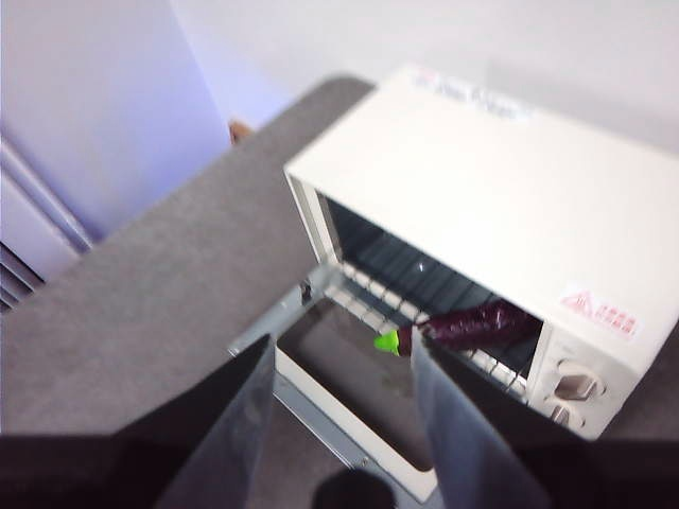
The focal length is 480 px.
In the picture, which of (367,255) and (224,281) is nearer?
(367,255)

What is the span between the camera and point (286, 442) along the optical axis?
0.520 m

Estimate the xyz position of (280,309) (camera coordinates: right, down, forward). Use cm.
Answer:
(-8.7, 7.3, 62.0)

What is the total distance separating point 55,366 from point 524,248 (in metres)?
0.595

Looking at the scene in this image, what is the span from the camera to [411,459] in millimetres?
492

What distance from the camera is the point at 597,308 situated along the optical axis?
33.2 centimetres

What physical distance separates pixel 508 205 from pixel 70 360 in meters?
0.574

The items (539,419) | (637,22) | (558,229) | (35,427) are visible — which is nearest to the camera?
(539,419)

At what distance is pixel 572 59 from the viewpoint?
1.841 ft

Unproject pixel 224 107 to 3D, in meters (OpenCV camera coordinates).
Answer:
(-0.336, -0.396, 1.307)

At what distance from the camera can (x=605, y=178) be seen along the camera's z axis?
39.8cm

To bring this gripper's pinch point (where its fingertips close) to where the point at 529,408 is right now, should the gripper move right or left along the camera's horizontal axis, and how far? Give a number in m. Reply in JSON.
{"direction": "right", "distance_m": 0.035}

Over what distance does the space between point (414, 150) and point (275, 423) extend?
33.2 cm

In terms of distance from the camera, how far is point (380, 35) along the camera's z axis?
29.39 inches

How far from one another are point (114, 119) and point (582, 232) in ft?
3.826

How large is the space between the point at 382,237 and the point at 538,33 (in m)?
0.303

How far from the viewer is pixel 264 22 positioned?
3.051ft

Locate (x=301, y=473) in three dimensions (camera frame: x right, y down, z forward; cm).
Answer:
(-4.8, 23.0, 49.9)

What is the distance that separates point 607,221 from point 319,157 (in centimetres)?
26.0

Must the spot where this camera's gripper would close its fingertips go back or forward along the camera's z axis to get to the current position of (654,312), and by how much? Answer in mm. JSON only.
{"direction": "forward", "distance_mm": 190}

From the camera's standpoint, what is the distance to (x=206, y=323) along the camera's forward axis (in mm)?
627

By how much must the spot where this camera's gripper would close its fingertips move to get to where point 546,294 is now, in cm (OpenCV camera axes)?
(14.3, 0.4, 21.1)

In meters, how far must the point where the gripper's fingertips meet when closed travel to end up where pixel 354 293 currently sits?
0.466

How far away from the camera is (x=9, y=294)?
128.9cm

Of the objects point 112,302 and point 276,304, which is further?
point 112,302

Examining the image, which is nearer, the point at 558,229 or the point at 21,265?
the point at 558,229

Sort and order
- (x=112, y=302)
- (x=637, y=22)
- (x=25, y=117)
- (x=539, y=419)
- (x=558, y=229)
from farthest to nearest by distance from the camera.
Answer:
(x=25, y=117) > (x=112, y=302) > (x=637, y=22) > (x=558, y=229) > (x=539, y=419)
